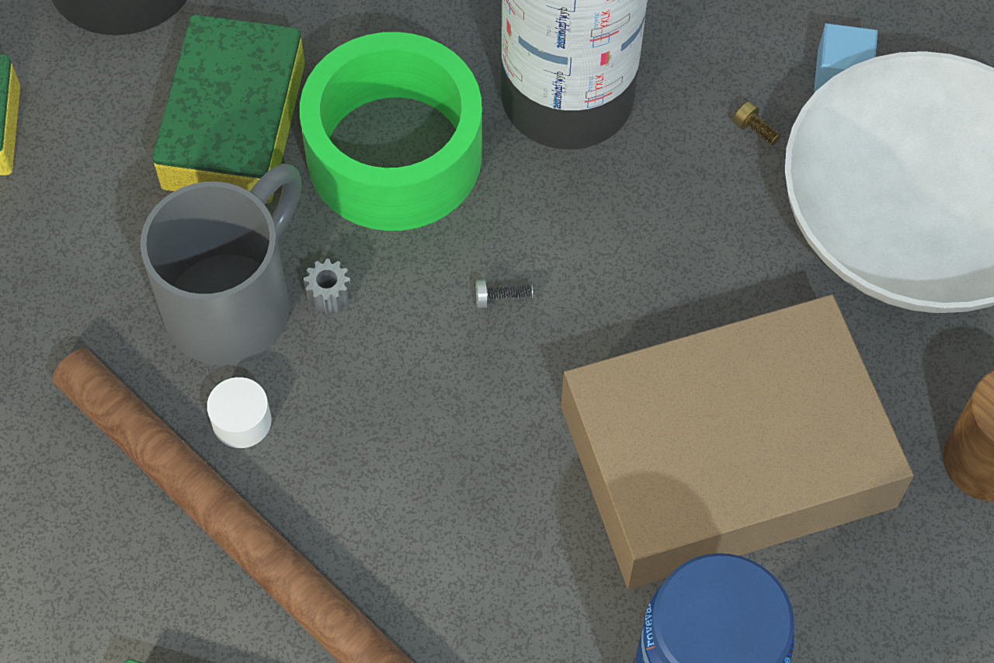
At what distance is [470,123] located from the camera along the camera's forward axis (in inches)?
40.25

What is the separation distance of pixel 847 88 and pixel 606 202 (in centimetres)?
14.5

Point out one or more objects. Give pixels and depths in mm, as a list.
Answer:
- gear (328, 279): 1025 mm
- cylinder (239, 412): 976 mm

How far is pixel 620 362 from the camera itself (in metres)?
0.963

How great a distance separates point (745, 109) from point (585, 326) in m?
0.157

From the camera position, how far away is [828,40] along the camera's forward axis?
1.070m

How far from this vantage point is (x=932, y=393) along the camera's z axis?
39.61 inches

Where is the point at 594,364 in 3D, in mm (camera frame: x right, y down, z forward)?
(49, 17, 963)

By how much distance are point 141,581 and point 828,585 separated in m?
0.343

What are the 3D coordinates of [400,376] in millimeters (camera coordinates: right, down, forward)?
(-51, 24, 1008)

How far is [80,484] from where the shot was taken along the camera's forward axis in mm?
980

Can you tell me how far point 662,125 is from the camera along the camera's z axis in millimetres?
1079

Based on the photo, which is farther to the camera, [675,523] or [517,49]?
[517,49]

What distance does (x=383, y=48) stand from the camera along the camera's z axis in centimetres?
104.3

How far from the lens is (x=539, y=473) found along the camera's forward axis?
98.4cm

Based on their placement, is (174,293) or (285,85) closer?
(174,293)

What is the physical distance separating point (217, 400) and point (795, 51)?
39.0cm

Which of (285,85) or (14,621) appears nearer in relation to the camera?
(14,621)
